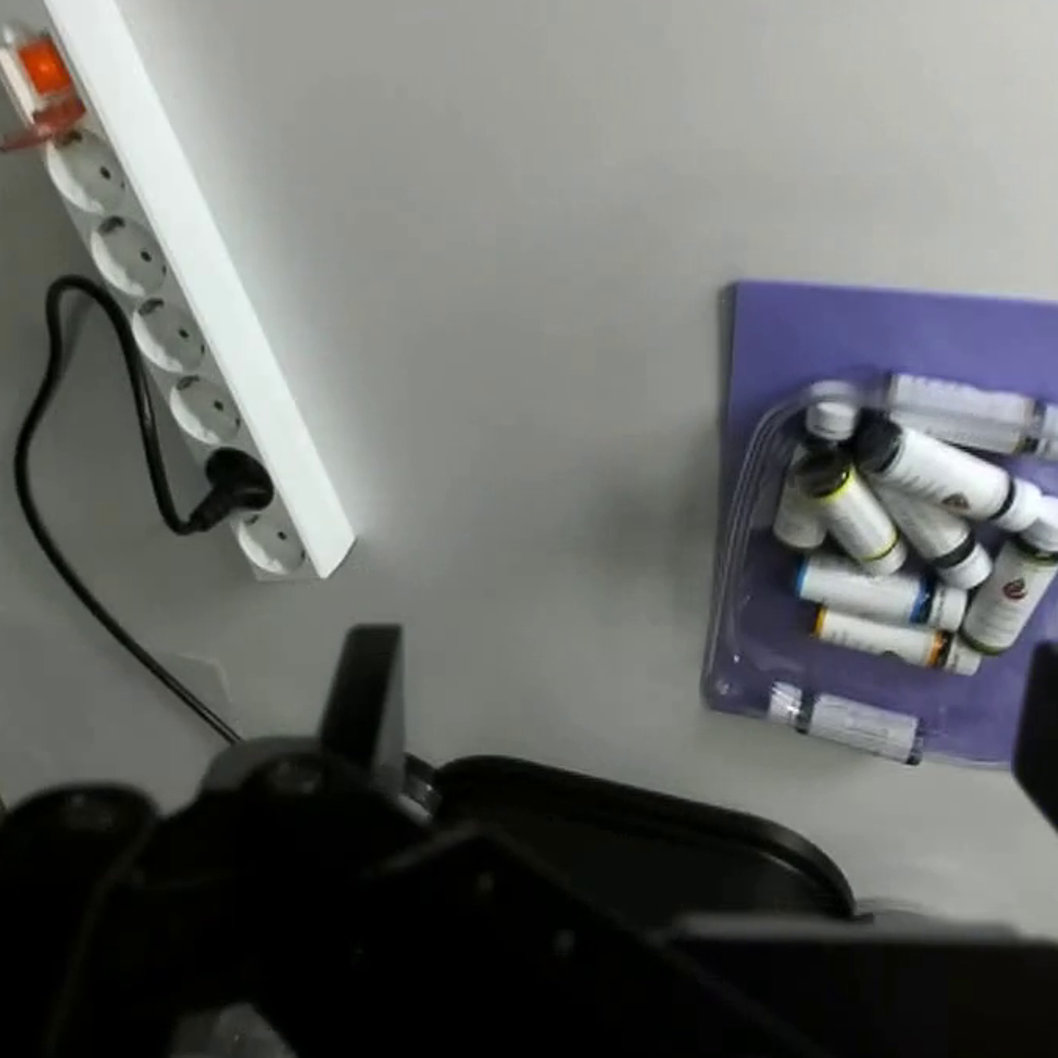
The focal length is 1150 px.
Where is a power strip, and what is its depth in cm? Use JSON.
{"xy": [52, 25], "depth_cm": 49.9}
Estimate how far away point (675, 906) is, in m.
0.66
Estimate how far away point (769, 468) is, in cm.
53.5
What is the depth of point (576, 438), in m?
0.56
